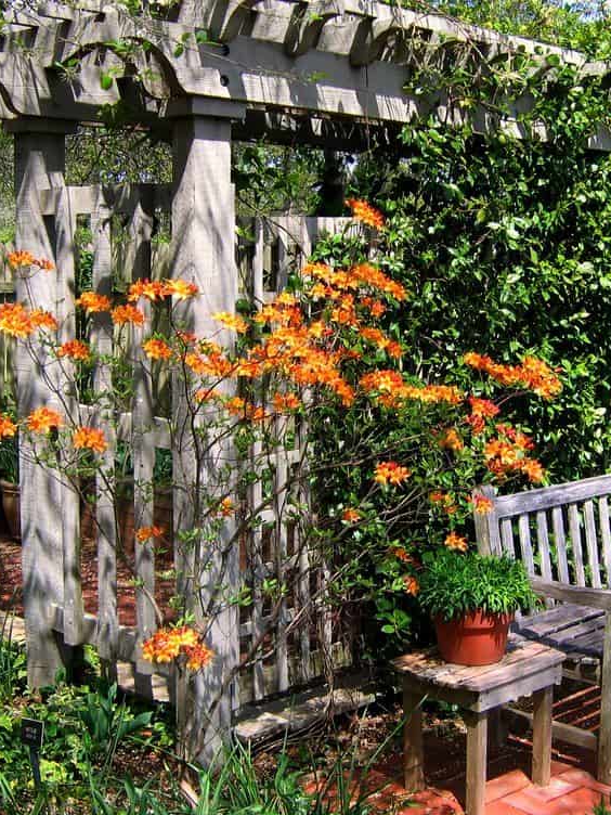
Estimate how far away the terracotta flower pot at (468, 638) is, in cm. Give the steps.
Edge pixels: (436, 638), (508, 638)
True size ≈ 25.4 cm
Size in the image = 508 - 436 = 72 px
Focal length ≈ 1060 px
Distance = focal length · true size / size in the image = 1060 · 25.4 / 72 = 373.9 cm
